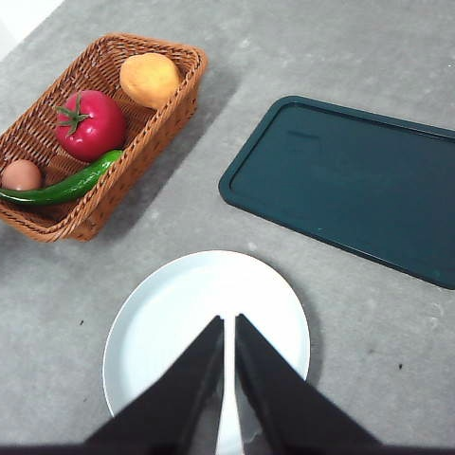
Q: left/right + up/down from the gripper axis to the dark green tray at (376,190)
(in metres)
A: right: 0.15m / down: 0.05m
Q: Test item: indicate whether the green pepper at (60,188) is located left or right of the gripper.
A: left
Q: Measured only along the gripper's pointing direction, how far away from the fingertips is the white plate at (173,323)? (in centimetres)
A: about 24cm
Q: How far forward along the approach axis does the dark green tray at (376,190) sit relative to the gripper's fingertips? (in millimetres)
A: about 303mm
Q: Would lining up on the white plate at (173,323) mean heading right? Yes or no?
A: no
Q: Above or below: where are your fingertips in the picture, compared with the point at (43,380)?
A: above
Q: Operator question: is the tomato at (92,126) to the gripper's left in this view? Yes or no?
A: yes
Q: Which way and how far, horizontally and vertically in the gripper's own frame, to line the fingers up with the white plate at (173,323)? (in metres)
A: left: 0.05m / down: 0.16m
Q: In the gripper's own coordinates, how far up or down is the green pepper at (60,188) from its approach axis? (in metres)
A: down: 0.06m
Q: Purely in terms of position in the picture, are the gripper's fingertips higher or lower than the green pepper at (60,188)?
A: lower
